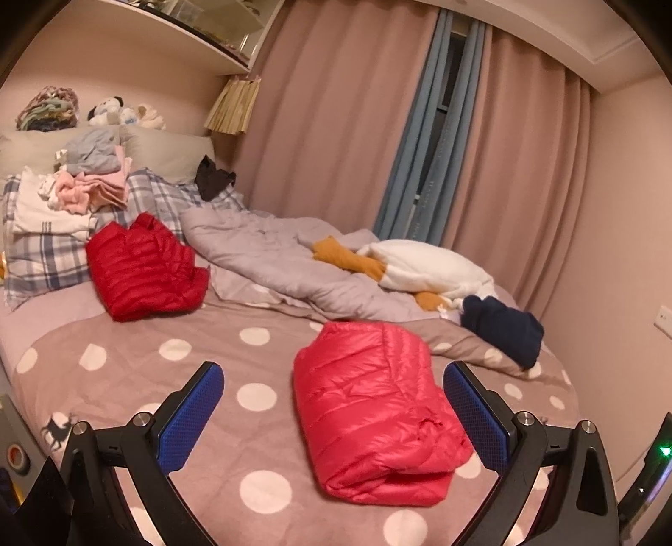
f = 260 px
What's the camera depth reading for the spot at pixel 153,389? 0.316 meters
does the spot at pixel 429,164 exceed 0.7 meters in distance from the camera Yes
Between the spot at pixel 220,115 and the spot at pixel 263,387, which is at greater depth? The spot at pixel 220,115
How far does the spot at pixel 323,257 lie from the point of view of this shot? 0.968 meters
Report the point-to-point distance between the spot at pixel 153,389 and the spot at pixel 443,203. 1.436 meters
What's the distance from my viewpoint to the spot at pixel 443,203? 1.305 meters
